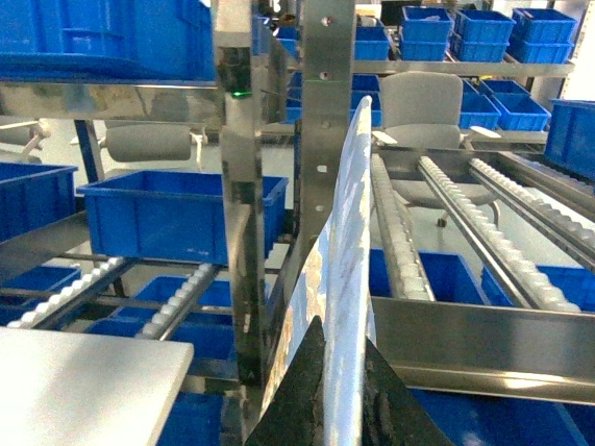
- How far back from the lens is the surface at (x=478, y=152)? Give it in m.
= 1.214
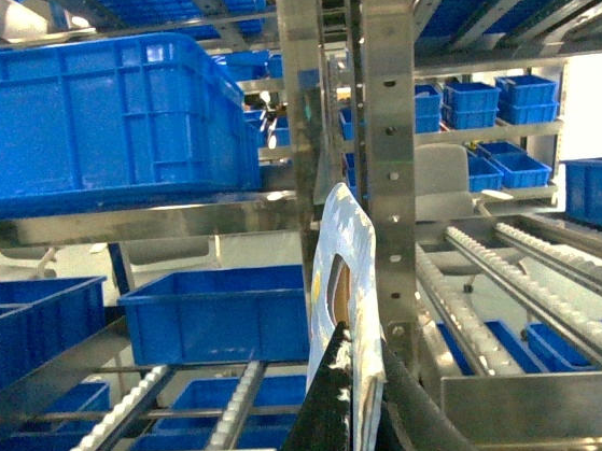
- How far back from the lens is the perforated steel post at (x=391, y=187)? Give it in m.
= 0.495
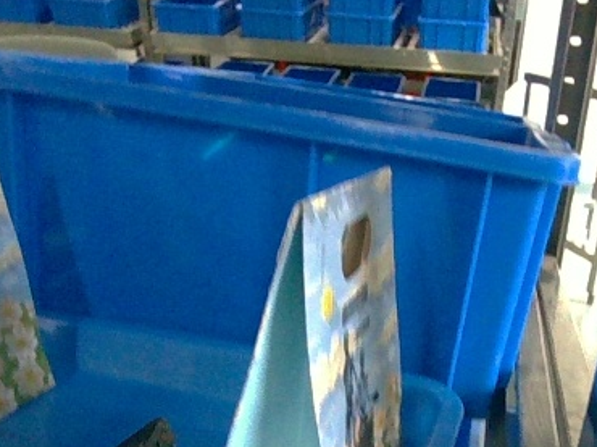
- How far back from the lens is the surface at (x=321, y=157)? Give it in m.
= 0.373
